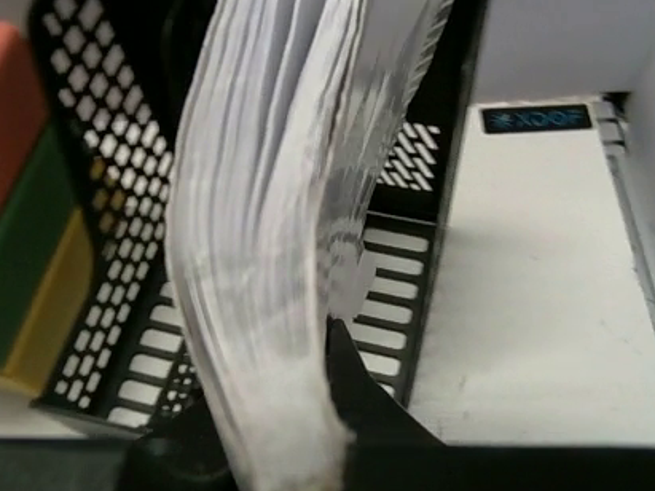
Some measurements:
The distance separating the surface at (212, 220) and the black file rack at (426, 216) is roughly fifty centimetres.
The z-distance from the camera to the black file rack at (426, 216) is fifty-seven centimetres.
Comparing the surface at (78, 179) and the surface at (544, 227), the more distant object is the surface at (544, 227).
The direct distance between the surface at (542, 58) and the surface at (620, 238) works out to nineteen centimetres.
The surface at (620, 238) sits fifty-six centimetres from the camera.
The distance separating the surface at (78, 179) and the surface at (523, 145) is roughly forty-one centimetres.
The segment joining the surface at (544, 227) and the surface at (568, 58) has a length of seventeen centimetres.
